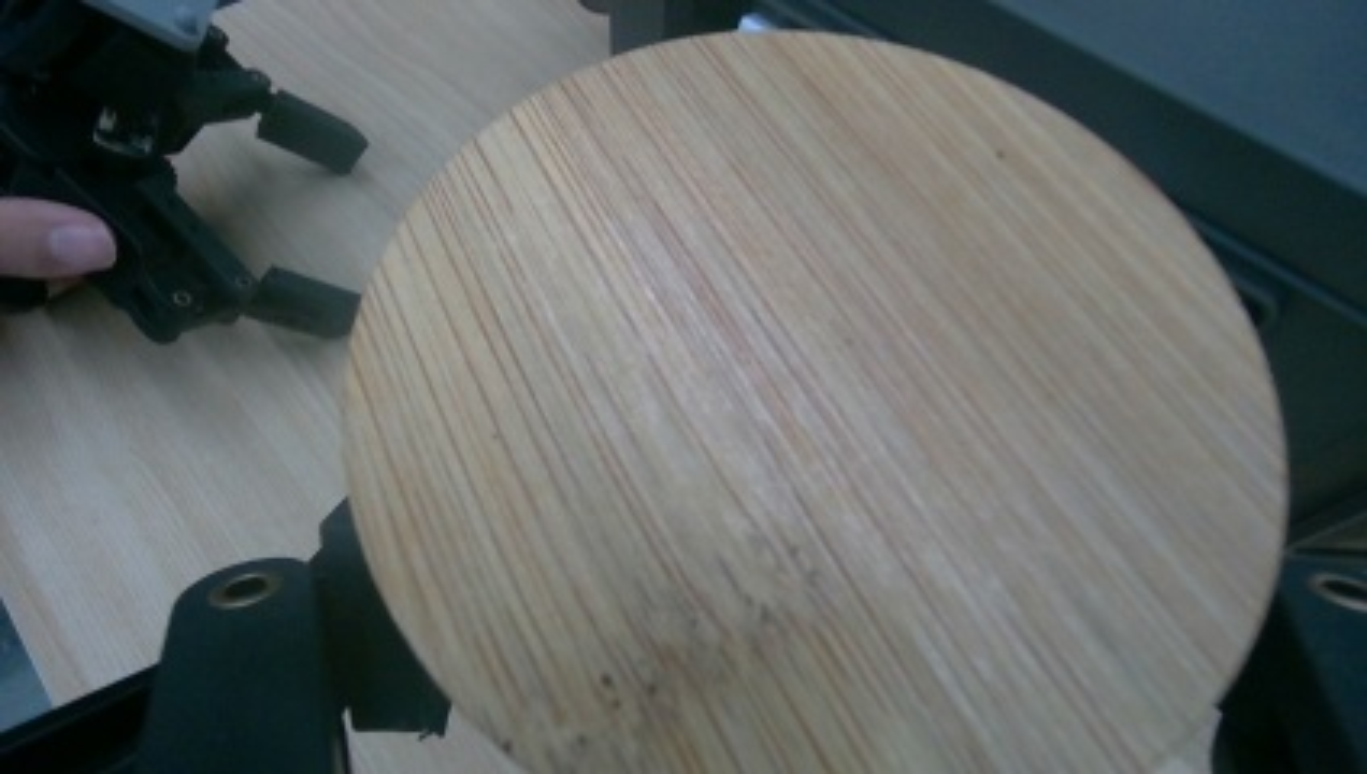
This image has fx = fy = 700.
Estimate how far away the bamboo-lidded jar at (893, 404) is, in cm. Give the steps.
Actual size ≈ 8.3 cm
Edge pixels: (349, 404), (1275, 404)
Apparent size = 1275 - 349 = 926 px
Distance from the camera = focal length · actual size / apparent size = 700 · 8.3 / 926 = 6.3 cm
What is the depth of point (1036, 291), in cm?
6.5
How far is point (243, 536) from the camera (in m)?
0.229
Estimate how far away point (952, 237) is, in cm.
6.7
